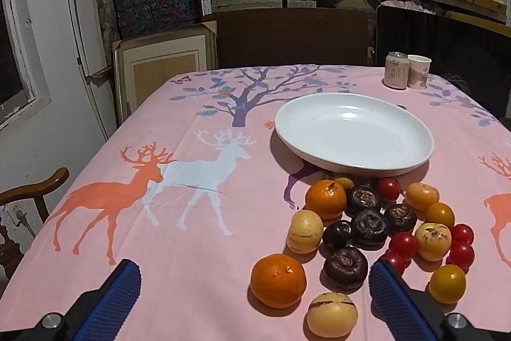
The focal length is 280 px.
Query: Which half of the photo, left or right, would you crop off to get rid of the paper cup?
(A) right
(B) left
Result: (A) right
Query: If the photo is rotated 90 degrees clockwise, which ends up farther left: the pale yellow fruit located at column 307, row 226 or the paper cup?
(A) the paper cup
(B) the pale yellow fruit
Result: (B) the pale yellow fruit
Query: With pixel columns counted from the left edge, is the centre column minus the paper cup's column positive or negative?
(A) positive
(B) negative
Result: (B) negative
